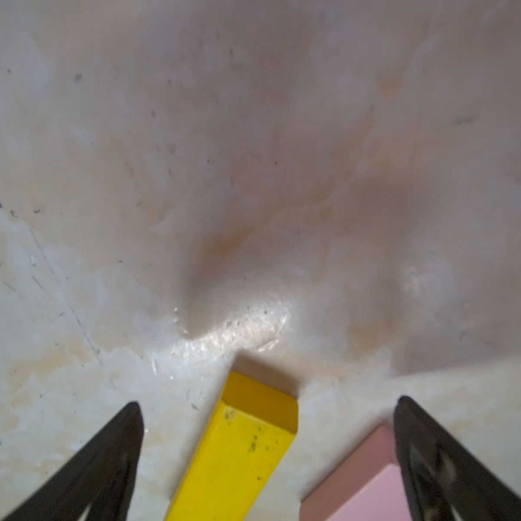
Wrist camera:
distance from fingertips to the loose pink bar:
1.8 inches.
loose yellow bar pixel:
(x=240, y=455)
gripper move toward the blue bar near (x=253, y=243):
Not in the image.
